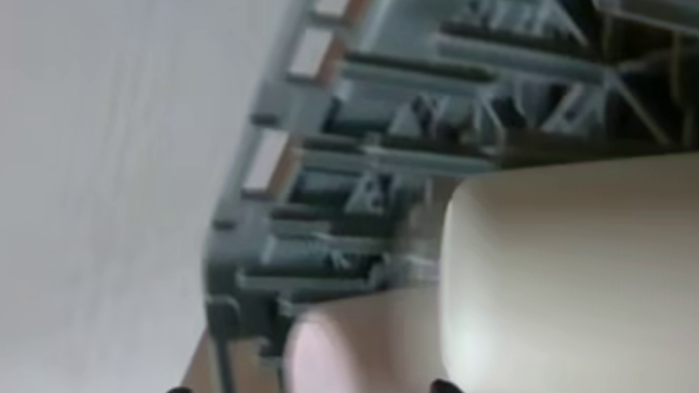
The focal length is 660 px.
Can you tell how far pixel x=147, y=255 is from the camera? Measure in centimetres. 67.4cm
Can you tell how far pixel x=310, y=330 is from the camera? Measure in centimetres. 25.4cm
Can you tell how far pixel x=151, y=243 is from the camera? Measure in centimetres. 65.8cm
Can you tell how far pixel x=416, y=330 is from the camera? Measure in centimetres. 24.5cm
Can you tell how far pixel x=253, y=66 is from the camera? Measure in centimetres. 52.6cm
